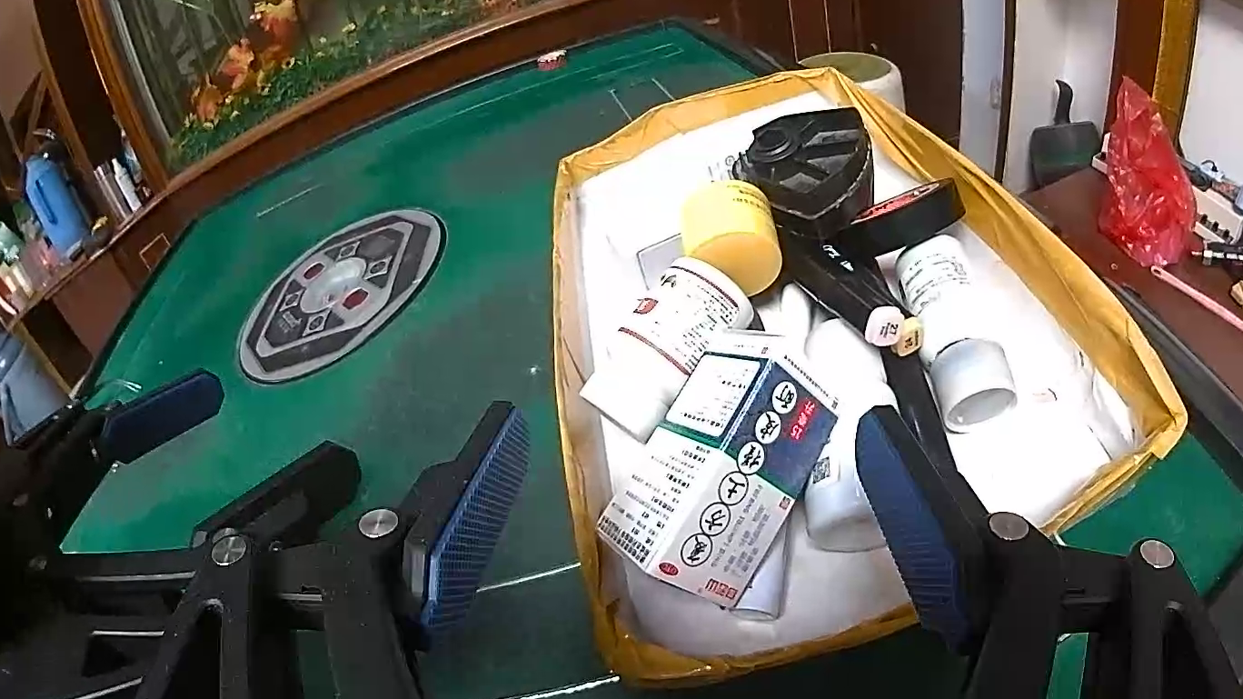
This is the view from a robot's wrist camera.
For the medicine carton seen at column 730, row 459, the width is 4.6 centimeters.
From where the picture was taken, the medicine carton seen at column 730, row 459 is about 14.4 centimeters away.
